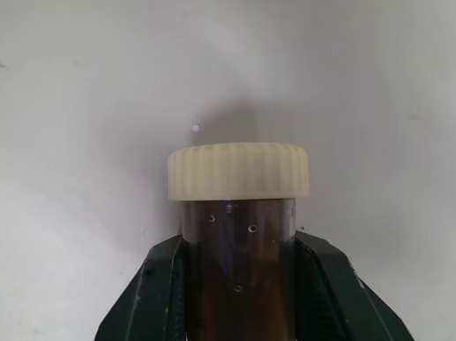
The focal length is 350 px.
Judging by the image, how wide do you think the cream cap at pixel column 238, row 170 is?
1.2 centimetres
Can you tell how far the cream cap at pixel column 238, row 170 is from the camera?
A: 16.4 centimetres
B: 3.5 centimetres
C: 7.6 centimetres
C: 7.6 centimetres
I'm curious how long the cream cap at pixel column 238, row 170 is.
A: 0.8 centimetres
B: 3.3 centimetres
C: 1.6 centimetres
B: 3.3 centimetres
